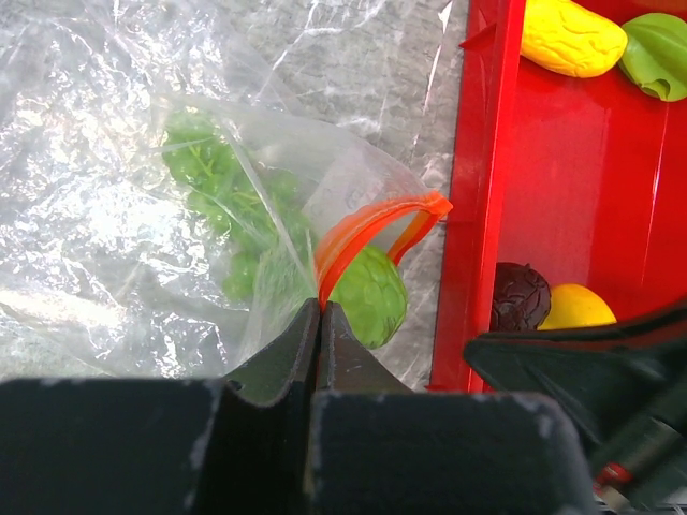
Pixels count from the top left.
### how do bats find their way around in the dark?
many bats make high-pitched calls and listen for the echoes.

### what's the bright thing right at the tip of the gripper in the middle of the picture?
a curved orange strip

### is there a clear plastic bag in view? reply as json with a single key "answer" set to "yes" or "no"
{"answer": "yes"}

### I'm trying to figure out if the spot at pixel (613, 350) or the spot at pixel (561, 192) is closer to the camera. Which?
The spot at pixel (613, 350)

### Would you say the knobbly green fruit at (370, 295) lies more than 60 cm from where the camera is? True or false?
False

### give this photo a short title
gripper at work beside a tray

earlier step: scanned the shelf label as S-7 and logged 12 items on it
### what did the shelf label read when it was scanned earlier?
S-7

